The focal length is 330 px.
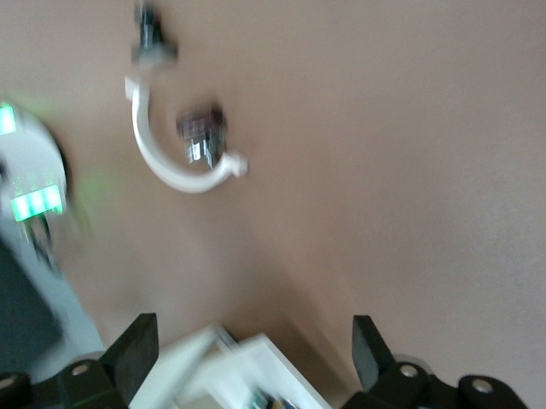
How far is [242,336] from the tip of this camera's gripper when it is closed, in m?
0.466

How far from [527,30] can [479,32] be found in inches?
1.36

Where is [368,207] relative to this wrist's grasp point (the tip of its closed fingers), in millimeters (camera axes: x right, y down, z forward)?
(121, -63, 231)

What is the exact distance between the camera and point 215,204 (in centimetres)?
49.0

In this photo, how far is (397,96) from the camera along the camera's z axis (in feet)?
1.090

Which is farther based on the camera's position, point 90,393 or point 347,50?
point 347,50

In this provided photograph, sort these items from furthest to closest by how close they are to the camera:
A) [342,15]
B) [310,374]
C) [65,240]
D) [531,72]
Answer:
[65,240] > [310,374] > [342,15] > [531,72]

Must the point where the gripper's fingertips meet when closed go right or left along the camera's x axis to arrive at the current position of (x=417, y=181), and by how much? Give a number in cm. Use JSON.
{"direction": "right", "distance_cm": 16.5}

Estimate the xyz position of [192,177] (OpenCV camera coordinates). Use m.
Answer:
(-0.121, -0.044, 0.479)

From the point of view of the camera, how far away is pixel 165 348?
723 millimetres

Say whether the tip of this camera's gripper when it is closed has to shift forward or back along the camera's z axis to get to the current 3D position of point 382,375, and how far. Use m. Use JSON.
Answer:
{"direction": "back", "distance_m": 0.057}

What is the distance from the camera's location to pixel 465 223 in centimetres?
35.7

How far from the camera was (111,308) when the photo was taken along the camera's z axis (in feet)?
2.443

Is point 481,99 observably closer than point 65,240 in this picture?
Yes

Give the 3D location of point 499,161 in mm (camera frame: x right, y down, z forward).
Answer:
(218, -46, 320)

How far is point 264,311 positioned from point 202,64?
38.1cm

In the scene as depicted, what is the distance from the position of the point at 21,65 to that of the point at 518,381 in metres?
0.852

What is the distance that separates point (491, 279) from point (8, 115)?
30.73 inches

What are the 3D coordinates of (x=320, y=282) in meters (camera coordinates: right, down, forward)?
(0.064, 0.106, 0.473)

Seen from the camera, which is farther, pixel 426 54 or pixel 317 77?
pixel 317 77

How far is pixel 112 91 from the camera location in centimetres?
48.0

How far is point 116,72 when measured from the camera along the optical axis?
46.1cm

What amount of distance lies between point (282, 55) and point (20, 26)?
43.1 cm

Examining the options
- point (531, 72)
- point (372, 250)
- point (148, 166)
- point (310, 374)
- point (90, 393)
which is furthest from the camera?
point (310, 374)

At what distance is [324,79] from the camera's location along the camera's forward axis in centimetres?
35.4

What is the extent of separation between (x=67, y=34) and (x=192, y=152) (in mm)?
251

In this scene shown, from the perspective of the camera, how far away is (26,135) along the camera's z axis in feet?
1.821
